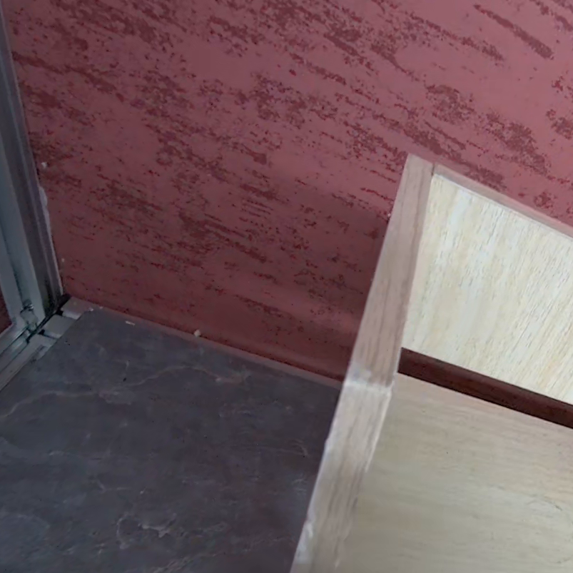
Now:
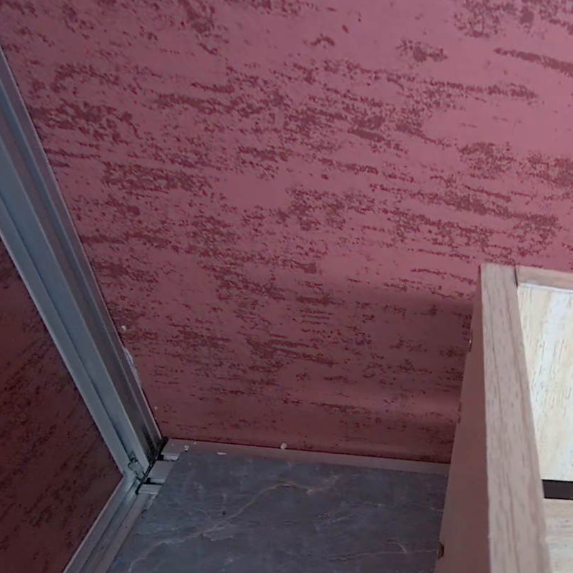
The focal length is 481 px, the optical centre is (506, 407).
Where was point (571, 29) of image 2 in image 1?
[543, 10]
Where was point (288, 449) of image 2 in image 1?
[202, 336]
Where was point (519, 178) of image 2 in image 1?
[476, 130]
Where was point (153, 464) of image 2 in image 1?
[50, 317]
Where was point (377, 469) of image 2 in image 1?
[291, 375]
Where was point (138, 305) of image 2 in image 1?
[66, 145]
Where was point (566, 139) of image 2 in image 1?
[523, 107]
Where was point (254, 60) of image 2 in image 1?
out of view
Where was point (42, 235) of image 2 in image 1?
out of view
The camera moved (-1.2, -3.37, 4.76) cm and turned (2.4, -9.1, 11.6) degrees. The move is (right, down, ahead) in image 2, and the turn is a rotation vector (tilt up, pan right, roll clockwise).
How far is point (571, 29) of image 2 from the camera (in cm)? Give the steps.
Match in image 1: (543, 10)
Lens distortion: small, but non-square pixels can throw off triangulation
Estimated depth ≈ 31.0 cm
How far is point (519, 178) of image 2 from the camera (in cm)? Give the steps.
Match in image 1: (476, 130)
Lens distortion: small, but non-square pixels can throw off triangulation
Estimated depth ≈ 37.2 cm
